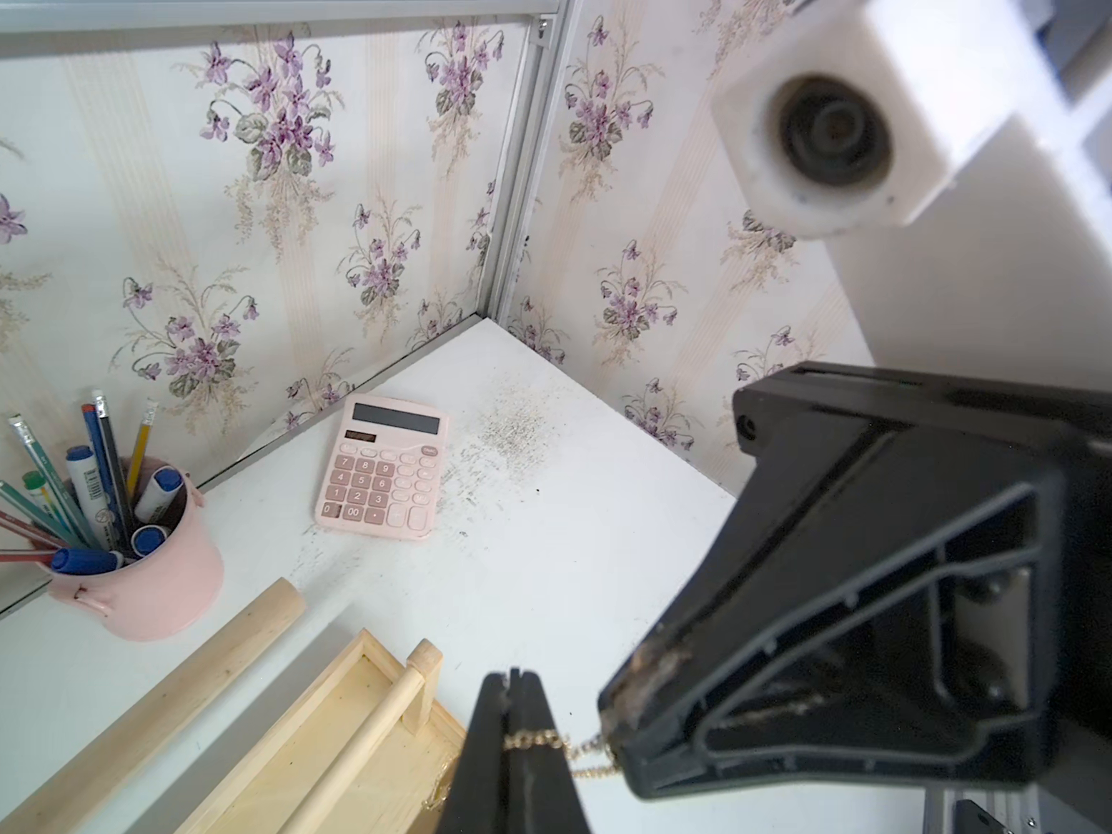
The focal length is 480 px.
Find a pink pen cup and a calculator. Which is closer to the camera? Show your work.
Pink pen cup: at (158, 594), depth ≈ 35.5 cm
Calculator: at (381, 484), depth ≈ 51.1 cm
Compare the depths: 35.5 < 51.1
Closer: pink pen cup
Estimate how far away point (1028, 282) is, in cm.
8.2
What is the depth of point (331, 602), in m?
0.445
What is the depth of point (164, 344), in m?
0.407
